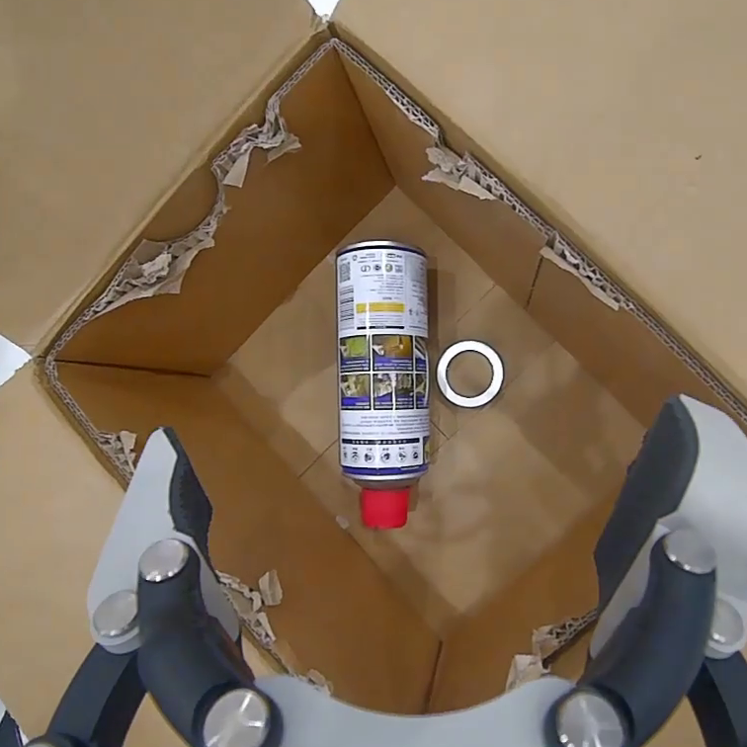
Input: gripper aperture needed for the spray can seen at column 380, row 362? Roughly is fine. Write numbers in words.
Output: six centimetres
Input: Check the length of the spray can seen at column 380, row 362. Roughly is fine. Write numbers in words.
Output: twenty centimetres
Input: Could you estimate how far the cardboard box seen at column 656, row 108 is from the camera? Roughly is fine. Write numbers in words.
Output: nineteen centimetres
Input: Can you estimate how far the spray can seen at column 380, row 362 is from the cardboard box seen at column 656, row 108? Roughly is fine. Write numbers in words.
Output: twenty-one centimetres
